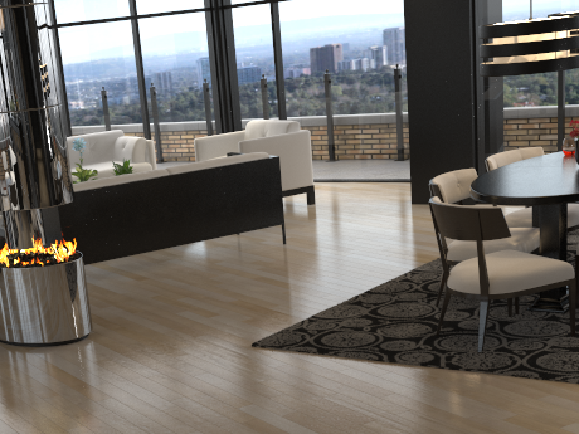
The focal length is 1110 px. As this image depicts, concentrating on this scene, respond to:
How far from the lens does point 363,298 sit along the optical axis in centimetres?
752

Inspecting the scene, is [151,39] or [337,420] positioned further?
[151,39]

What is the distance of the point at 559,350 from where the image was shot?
6055 millimetres

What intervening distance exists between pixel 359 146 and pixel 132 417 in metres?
7.74

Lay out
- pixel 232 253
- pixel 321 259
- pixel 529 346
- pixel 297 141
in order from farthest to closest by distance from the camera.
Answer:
pixel 297 141 > pixel 232 253 > pixel 321 259 > pixel 529 346

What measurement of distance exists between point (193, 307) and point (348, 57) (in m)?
5.70

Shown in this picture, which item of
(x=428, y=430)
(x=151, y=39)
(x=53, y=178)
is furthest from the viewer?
(x=151, y=39)

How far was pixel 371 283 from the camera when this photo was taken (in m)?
8.01

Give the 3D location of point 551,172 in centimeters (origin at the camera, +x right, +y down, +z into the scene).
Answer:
(158, -24, 712)

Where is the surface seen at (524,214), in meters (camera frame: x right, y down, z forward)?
(1.54, 0.00, 7.70)

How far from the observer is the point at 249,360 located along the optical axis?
251 inches

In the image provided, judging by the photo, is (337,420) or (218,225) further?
(218,225)

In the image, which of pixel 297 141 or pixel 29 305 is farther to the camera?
pixel 297 141

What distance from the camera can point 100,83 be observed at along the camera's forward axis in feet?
42.6

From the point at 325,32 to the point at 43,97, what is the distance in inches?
256

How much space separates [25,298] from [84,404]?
1.40 m

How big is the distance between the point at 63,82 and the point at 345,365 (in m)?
7.49

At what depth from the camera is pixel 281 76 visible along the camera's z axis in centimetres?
1337

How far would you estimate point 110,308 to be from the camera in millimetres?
7949

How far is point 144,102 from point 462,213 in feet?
25.4

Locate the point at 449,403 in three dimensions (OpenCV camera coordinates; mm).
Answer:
(777, 896, 5407)

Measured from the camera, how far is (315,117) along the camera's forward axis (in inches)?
519

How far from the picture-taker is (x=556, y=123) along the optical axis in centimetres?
1032
